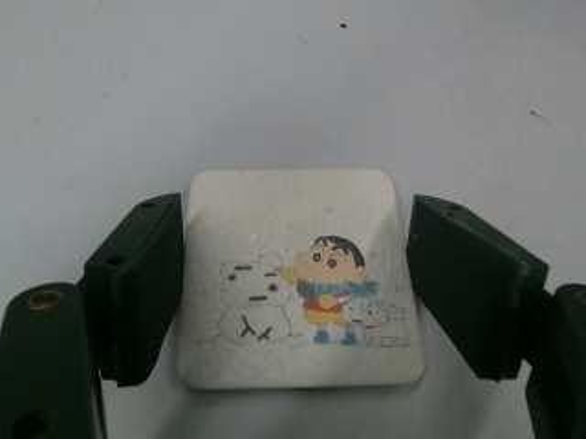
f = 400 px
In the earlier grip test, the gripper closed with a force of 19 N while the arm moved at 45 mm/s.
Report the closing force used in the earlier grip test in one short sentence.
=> The gripper closed with a force of 19 N.
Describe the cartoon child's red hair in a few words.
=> The hair is black, not red.
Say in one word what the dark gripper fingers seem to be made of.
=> Plastic
the point at (379, 125) further than 10 inches from cam
=> No
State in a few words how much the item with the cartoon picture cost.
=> Can't tell its price.
